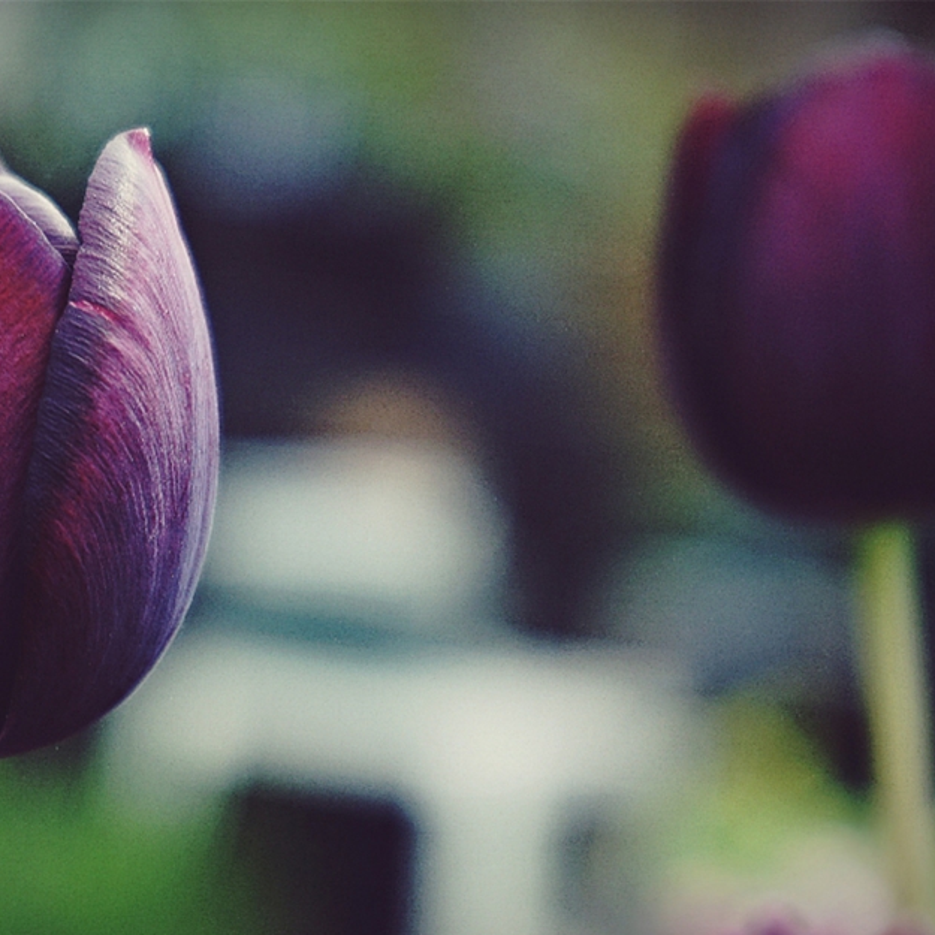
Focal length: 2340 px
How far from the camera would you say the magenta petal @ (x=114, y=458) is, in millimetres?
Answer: 217 mm
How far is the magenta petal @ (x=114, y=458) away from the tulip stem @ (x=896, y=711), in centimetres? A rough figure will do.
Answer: 12 cm
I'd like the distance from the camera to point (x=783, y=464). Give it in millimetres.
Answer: 305 mm
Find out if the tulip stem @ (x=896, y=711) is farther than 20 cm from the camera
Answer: Yes
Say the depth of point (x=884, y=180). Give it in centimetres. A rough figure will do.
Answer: 30 cm
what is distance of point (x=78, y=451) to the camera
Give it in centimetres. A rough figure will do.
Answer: 21 cm
